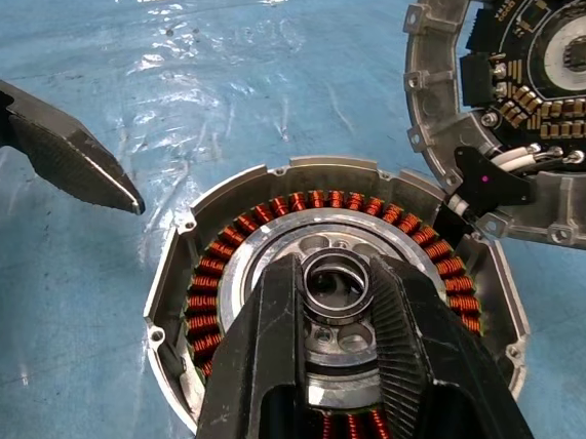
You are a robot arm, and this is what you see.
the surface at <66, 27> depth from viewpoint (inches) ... 11.6
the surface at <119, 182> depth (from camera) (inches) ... 4.8
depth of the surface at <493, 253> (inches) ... 4.3
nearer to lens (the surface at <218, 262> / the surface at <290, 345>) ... surface at <290, 345>
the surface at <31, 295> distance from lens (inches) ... 5.6
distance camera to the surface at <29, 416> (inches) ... 4.5
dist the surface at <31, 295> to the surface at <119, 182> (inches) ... 2.3
